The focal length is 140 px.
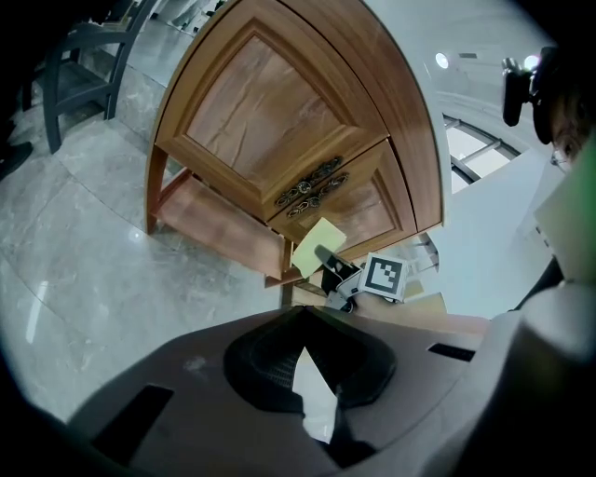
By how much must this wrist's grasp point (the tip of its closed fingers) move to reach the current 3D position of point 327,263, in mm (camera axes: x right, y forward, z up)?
(45, 167, 2)

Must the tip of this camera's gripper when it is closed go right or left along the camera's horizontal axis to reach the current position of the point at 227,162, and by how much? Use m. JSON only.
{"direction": "left", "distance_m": 0.131}

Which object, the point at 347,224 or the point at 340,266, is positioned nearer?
the point at 340,266

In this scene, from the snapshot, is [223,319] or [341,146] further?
[223,319]

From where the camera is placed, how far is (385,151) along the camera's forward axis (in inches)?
6.88

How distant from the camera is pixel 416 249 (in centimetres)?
172.2

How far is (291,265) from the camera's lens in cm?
61.5

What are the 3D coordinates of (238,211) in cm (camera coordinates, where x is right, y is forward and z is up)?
(-26.2, 56.3, 11.4)

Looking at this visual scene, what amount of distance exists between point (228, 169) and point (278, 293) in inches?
25.67

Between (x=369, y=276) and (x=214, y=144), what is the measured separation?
326mm

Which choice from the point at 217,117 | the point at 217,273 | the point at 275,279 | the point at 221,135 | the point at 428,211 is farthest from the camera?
the point at 275,279

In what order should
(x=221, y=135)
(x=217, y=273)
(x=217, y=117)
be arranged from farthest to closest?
1. (x=217, y=273)
2. (x=221, y=135)
3. (x=217, y=117)

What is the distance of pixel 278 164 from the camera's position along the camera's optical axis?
0.21m

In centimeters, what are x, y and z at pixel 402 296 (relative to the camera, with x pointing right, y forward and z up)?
(16.3, 18.7, -9.5)

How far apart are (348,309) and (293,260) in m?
0.17

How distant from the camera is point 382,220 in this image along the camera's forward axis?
0.973ft

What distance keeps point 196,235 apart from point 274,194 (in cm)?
34.7

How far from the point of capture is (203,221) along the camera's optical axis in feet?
1.43

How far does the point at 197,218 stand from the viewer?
424mm

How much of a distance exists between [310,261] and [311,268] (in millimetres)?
18

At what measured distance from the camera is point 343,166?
7.93 inches

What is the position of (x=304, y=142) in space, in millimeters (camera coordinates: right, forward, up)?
(6, 181, 139)

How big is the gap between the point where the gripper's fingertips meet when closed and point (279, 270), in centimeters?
52.9

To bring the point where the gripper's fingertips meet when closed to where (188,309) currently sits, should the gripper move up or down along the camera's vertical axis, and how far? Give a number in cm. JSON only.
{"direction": "down", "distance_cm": 20.1}

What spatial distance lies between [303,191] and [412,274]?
2.24 meters

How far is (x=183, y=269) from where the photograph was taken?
42.7cm

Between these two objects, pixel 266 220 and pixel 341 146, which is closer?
pixel 341 146
